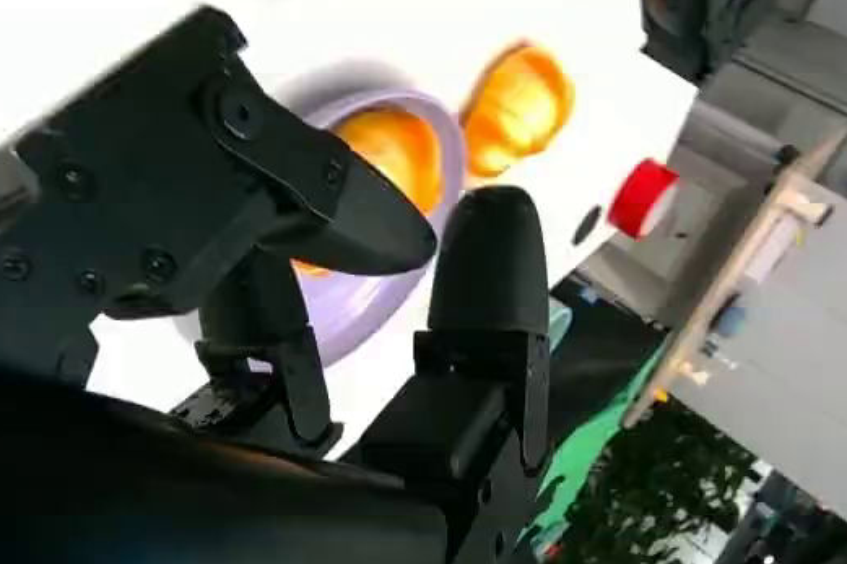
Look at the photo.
**Give the pixel coordinates of the red knob. Write 'n/a' for anything that's not in the picture.**
x=641, y=197

